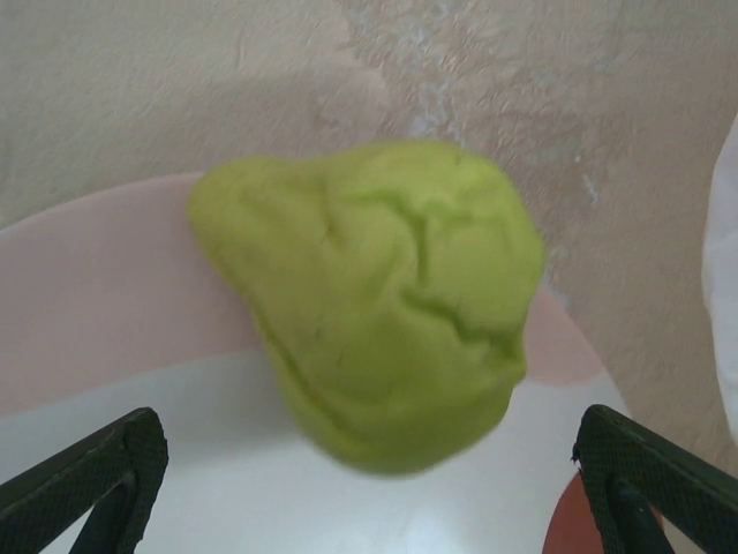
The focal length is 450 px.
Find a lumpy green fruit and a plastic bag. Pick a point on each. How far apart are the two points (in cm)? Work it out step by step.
Lumpy green fruit: at (385, 262), depth ≈ 7.2 cm
Plastic bag: at (721, 233), depth ≈ 16.7 cm
Difference in the image plane ≈ 13.1 cm
Depth difference = 16.7 - 7.2 = 9.5 cm
Straight-line distance = √(difference in the image plane² + depth difference²) = √(13.1² + 9.5²) = 16.2 cm
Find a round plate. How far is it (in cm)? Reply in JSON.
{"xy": [119, 322], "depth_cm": 12.2}
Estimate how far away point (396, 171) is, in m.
0.080
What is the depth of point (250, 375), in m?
0.127
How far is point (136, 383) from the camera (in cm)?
12.2
